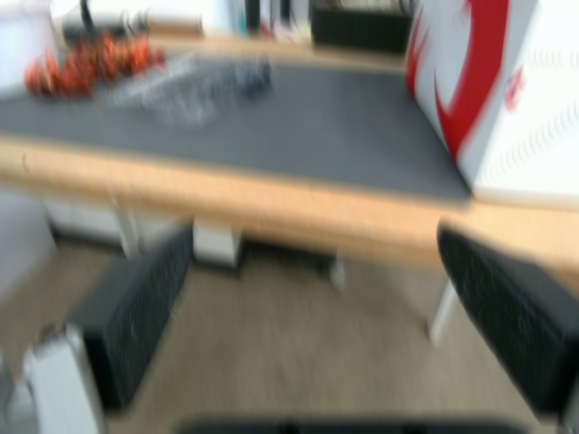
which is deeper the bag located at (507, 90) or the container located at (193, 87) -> container
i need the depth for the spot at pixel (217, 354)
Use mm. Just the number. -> 1045
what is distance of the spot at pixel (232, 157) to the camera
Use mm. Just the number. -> 334
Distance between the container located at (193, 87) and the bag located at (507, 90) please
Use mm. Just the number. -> 387
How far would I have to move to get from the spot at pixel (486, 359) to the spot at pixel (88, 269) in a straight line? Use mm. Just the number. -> 1688
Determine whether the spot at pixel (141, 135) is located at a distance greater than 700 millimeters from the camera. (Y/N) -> N
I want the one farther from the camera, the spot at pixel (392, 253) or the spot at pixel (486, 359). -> spot at pixel (486, 359)
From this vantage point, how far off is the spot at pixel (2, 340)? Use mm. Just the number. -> 1089
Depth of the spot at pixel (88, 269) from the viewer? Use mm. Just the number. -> 1341
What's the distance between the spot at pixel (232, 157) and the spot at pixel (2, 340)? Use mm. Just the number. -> 1328
